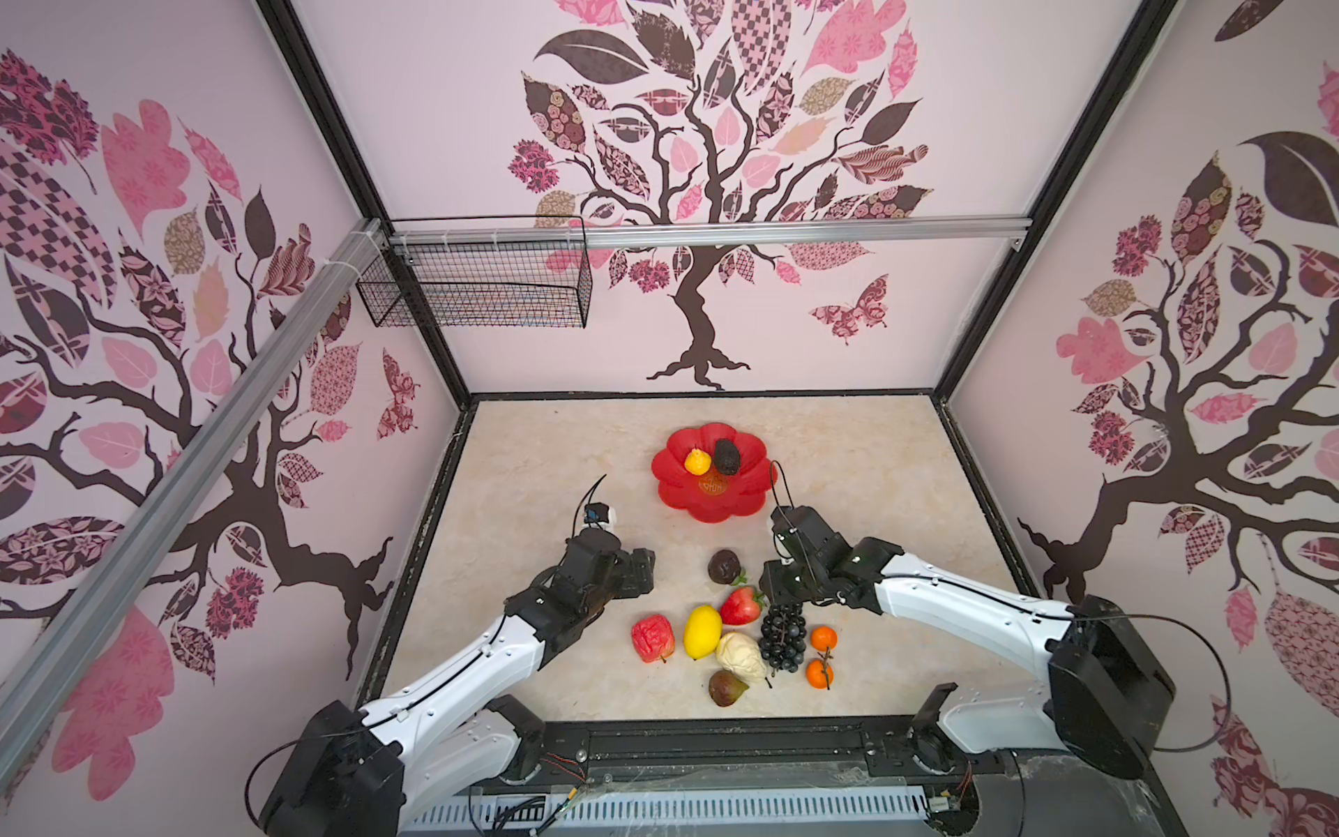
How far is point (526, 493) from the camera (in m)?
1.058
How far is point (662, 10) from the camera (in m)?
0.709
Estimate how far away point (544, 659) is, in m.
0.587
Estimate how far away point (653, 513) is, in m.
1.022
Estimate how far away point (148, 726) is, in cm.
53.4
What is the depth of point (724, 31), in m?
0.729
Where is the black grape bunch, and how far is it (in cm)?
(784, 630), 84.3 cm
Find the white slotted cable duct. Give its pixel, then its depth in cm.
(448, 815), 71.0 cm
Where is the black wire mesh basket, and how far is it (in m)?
(404, 287), 0.983 m
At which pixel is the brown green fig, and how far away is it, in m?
(725, 688), 0.773 m
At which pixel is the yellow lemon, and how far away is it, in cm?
(704, 626), 83.2 cm
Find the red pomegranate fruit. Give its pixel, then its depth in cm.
(654, 637), 80.8 cm
